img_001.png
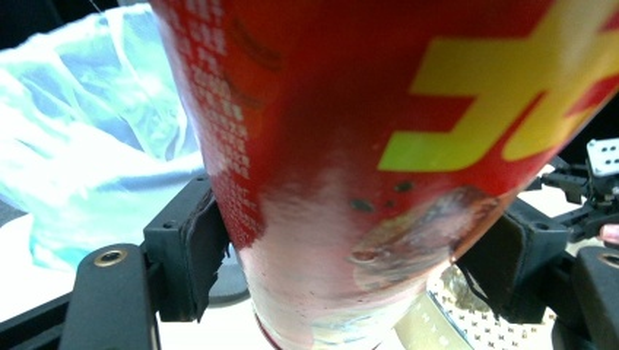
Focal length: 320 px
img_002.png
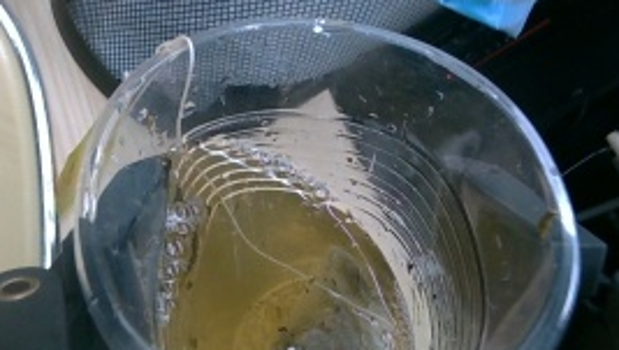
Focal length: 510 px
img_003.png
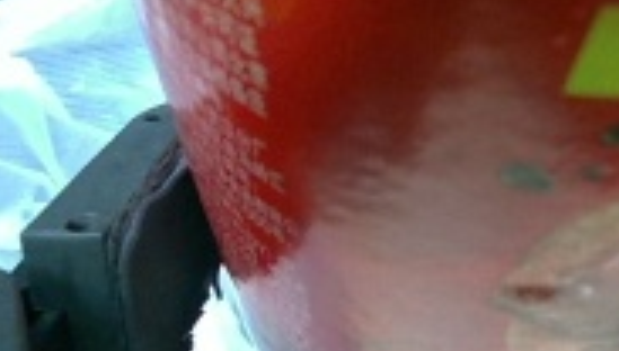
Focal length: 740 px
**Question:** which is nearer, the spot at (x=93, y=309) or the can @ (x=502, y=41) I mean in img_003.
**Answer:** Between the spot at (x=93, y=309) and the can @ (x=502, y=41), the one that comes first in depth is the can @ (x=502, y=41).

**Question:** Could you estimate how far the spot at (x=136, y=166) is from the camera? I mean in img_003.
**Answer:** By my estimate, the spot at (x=136, y=166) is 8.7 cm from the camera.

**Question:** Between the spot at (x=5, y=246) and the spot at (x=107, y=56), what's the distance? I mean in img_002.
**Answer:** The 3D distance between the spot at (x=5, y=246) and the spot at (x=107, y=56) comes to 21.0 cm.

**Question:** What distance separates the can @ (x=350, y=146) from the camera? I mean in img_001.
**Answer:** In camera coordinates, the can @ (x=350, y=146) has a depth of 4.1 cm.

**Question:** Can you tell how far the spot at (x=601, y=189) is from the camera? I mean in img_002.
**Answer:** Relative to the camera, the spot at (x=601, y=189) sits at a depth of 183.5 cm.

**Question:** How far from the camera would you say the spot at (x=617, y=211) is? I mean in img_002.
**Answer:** The distance between the camera and the spot at (x=617, y=211) comes out to 156.0 cm.

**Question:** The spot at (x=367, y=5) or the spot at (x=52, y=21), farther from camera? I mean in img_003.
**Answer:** As for the spot at (x=367, y=5) and the spot at (x=52, y=21), the farther away is the spot at (x=52, y=21).

